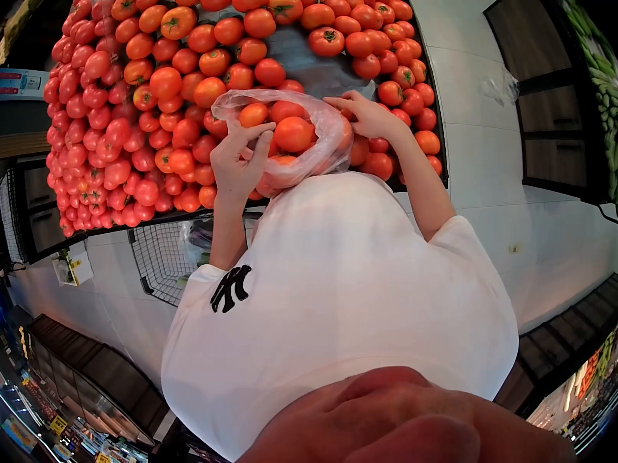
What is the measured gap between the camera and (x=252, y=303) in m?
0.229

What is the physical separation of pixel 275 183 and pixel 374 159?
0.784 ft

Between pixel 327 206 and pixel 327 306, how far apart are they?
0.537 ft

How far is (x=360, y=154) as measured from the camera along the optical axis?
462 millimetres

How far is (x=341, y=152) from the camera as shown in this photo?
0.430 meters

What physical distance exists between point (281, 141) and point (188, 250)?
1048 mm

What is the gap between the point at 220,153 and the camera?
28.6cm

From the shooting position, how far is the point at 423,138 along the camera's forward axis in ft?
1.645

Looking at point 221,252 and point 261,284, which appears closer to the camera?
point 261,284

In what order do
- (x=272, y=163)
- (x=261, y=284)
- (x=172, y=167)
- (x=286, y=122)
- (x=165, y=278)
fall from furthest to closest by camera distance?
(x=165, y=278), (x=172, y=167), (x=286, y=122), (x=272, y=163), (x=261, y=284)

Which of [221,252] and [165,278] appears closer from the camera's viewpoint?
[221,252]

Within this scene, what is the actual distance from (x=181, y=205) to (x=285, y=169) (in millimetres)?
369

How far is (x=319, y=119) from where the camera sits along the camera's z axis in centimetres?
35.4

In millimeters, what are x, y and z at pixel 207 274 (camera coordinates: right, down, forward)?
(-174, 75, 379)

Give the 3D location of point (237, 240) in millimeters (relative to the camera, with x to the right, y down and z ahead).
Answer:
(-111, 14, 358)

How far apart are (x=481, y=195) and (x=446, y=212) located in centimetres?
133.0

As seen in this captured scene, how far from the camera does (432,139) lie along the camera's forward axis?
49.5 centimetres

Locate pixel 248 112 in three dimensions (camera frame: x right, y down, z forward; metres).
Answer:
(-0.113, -0.228, 0.404)

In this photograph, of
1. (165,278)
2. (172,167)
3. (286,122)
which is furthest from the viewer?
(165,278)

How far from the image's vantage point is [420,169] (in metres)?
0.384

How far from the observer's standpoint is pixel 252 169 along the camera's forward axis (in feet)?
0.994

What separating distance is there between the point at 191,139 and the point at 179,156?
0.053m
